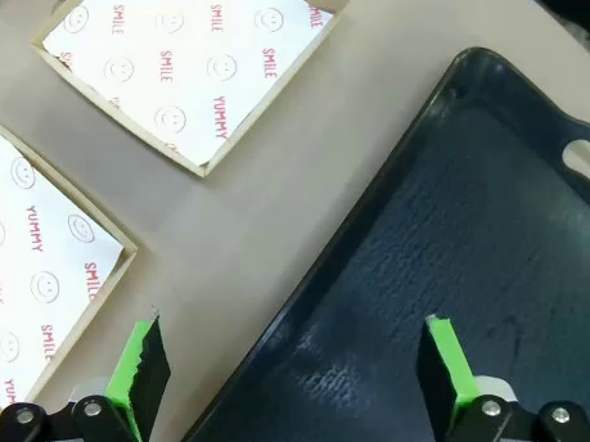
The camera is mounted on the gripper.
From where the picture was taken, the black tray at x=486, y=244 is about 0.269 meters away.
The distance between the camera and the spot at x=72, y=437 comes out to 0.084 meters.
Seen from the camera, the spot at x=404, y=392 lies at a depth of 0.249 meters.
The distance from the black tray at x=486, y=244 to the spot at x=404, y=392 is 0.101 meters.
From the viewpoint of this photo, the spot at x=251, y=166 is 0.259 meters away.
